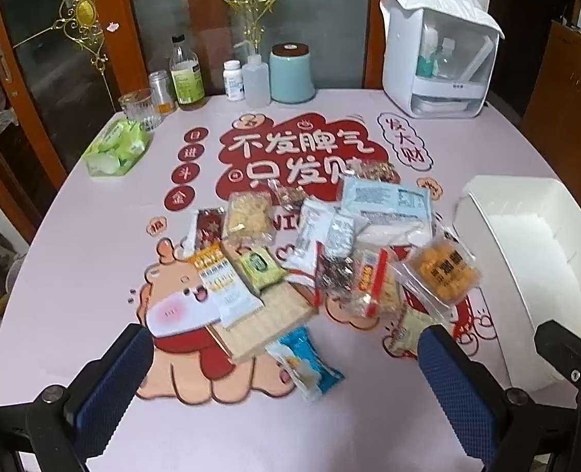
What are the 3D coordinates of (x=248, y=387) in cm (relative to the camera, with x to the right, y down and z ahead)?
(-4.6, 16.8, 32.3)

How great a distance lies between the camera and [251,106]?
28.48 inches

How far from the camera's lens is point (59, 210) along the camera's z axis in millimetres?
515

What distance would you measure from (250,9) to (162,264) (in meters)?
0.636

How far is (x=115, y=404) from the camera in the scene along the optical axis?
75 mm

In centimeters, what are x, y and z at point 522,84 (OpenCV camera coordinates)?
(220.9, -143.7, 214.9)

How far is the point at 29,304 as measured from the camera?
37.8 centimetres

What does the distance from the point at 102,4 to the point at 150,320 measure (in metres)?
0.765

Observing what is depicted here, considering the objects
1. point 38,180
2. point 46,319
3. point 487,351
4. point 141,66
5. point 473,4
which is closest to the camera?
point 487,351

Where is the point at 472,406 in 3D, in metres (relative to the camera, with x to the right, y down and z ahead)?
(0.050, 0.047, 0.067)

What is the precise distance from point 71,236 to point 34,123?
67.9 cm

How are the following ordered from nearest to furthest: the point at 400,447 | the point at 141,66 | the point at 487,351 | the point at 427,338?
the point at 427,338 < the point at 400,447 < the point at 487,351 < the point at 141,66

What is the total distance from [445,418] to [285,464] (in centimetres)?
18.4

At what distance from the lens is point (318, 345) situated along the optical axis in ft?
1.163

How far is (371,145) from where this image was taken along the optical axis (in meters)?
0.609

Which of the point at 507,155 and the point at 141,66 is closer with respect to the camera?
the point at 507,155

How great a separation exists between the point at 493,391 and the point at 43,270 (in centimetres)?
59.9

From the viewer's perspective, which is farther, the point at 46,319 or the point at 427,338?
the point at 46,319

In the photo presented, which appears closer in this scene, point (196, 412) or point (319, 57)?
point (196, 412)

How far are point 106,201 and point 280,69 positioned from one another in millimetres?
477

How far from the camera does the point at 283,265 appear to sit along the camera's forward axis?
1.347 ft

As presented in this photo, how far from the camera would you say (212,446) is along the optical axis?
278mm

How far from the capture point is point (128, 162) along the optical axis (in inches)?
22.52
